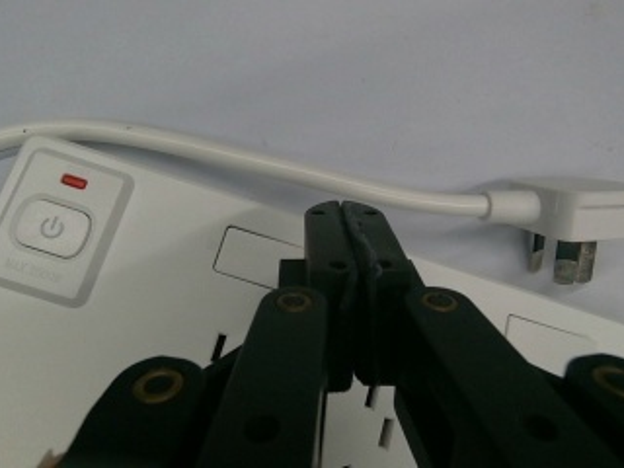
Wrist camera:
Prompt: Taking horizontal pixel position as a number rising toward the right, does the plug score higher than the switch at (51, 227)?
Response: Yes

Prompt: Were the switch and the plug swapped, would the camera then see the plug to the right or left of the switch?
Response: Left

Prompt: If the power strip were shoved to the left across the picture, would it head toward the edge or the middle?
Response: The edge

